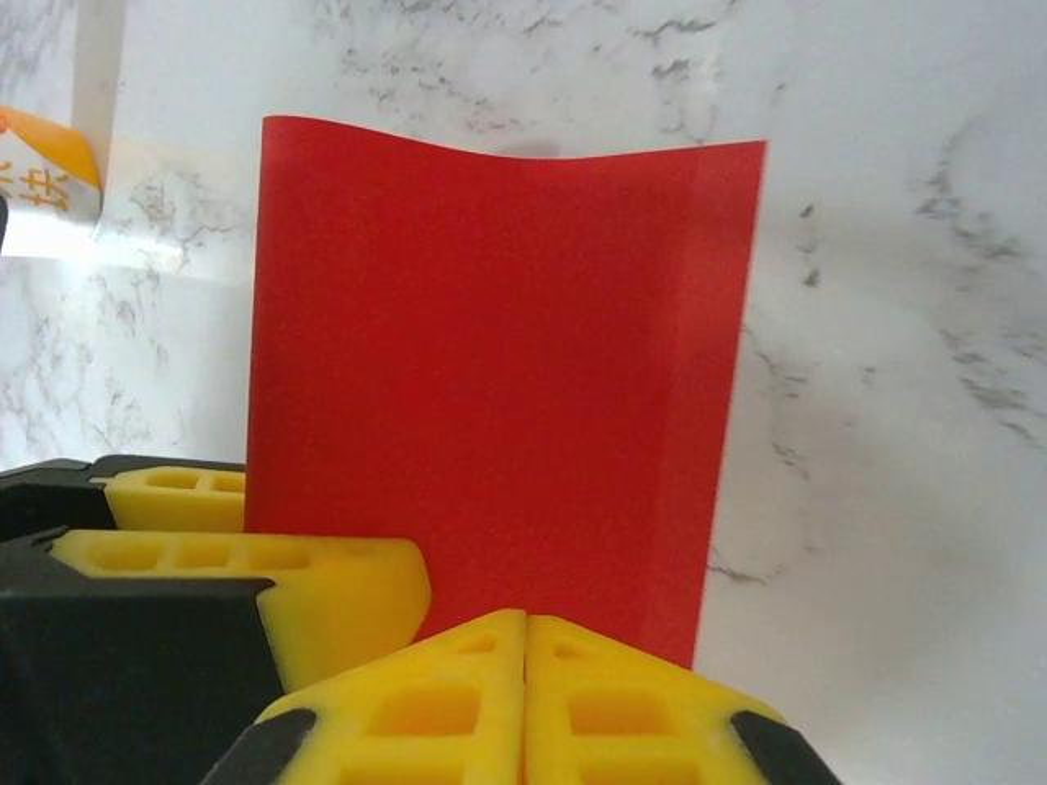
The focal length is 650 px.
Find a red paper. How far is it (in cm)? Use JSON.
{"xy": [493, 363], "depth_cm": 12.6}
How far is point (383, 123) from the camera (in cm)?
16.4
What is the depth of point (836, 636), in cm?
9.6
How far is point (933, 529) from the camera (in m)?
0.088
